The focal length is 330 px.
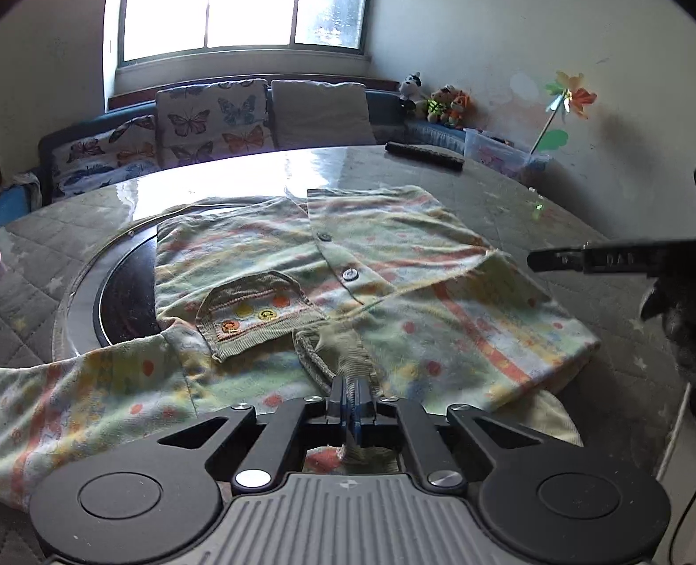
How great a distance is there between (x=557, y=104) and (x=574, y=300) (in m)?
1.451

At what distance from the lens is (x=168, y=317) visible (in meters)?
0.205

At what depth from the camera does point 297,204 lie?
382 mm

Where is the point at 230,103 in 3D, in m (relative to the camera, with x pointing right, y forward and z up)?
(-0.617, 1.476, 0.955)

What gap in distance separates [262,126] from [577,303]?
174.2 cm

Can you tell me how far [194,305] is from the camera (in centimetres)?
22.4

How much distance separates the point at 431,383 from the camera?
178mm

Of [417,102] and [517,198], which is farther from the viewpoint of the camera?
[417,102]

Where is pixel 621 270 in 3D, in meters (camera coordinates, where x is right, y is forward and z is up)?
(0.174, 0.156, 0.011)

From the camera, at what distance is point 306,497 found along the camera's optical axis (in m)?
0.052

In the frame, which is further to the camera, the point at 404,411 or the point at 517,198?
the point at 517,198

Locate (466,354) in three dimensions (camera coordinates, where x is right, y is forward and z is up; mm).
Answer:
(75, 196, -45)

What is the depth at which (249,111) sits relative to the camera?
5.079ft

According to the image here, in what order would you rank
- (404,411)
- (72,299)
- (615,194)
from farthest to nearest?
(615,194) → (72,299) → (404,411)

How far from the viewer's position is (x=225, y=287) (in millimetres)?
241

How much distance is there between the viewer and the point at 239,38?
2002mm

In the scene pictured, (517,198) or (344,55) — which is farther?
(344,55)

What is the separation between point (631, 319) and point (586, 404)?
18.4cm

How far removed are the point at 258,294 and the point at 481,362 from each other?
165 millimetres

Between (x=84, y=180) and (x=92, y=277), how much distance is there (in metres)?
1.420

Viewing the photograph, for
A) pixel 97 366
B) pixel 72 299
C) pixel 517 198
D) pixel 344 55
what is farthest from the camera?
pixel 344 55

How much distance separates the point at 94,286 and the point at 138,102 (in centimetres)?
196.4

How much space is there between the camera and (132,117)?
130.4 cm
